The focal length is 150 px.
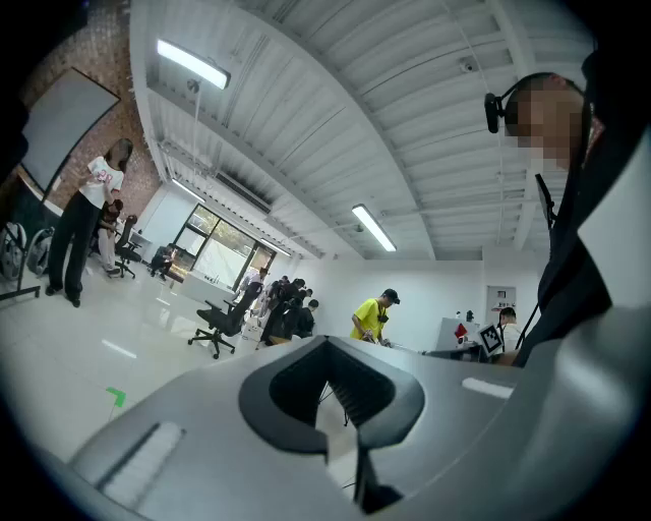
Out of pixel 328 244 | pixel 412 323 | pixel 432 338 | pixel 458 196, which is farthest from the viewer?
pixel 328 244

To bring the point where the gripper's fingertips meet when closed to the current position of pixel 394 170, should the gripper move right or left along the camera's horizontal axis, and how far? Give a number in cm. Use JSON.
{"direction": "right", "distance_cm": 73.8}

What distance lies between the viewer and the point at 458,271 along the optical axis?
2218 millimetres

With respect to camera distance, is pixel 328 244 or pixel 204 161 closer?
pixel 204 161

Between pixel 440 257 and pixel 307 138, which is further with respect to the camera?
pixel 440 257

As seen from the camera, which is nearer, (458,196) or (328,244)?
(458,196)

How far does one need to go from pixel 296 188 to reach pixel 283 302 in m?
2.070

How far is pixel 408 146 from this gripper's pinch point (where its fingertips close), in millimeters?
1939

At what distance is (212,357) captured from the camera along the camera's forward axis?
4.650 ft

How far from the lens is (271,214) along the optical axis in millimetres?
3888

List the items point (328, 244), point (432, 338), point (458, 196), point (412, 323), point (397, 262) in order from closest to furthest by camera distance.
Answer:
point (458, 196)
point (432, 338)
point (412, 323)
point (397, 262)
point (328, 244)

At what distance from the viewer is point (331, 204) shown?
2716mm

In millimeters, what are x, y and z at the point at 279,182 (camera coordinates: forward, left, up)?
(2287, 743, 1224)

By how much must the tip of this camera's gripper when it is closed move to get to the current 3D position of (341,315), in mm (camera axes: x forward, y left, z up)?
(3332, -374, -1313)

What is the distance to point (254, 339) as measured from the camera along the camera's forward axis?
2765mm

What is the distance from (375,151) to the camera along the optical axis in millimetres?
1510

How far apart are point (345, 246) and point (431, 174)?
2.803 meters

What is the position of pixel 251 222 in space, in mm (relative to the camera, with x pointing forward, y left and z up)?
(4862, 2496, 1213)

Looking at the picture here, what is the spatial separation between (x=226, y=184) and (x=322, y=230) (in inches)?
89.00

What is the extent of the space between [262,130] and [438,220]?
2.895 meters

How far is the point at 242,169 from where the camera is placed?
2523mm

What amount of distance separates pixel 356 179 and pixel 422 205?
102.1cm

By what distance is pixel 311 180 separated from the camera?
2.329 metres

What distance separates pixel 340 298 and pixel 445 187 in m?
3.126

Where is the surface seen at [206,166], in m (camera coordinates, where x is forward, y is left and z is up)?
(2.548, 2.570, 1.998)

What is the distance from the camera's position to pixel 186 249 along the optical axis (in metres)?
3.876

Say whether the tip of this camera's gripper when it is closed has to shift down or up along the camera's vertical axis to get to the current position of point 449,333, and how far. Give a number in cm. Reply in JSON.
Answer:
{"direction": "down", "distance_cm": 90.0}
